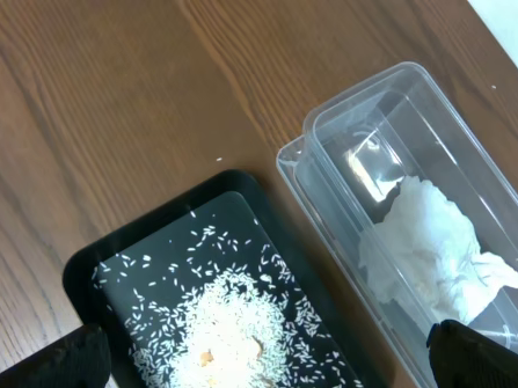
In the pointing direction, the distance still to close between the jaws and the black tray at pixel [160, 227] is twenty-five centimetres.
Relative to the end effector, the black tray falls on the left.
